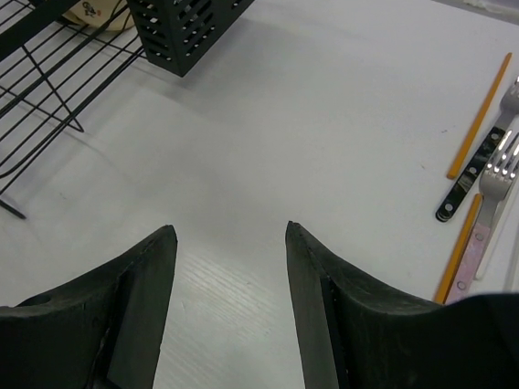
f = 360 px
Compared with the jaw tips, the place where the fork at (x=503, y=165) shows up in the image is higher.
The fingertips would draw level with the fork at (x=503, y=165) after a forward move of 14.5 centimeters.
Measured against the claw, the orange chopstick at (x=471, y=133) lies right.
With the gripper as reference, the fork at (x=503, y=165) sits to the right.
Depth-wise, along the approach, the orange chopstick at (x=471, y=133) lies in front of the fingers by 18.1 centimeters.
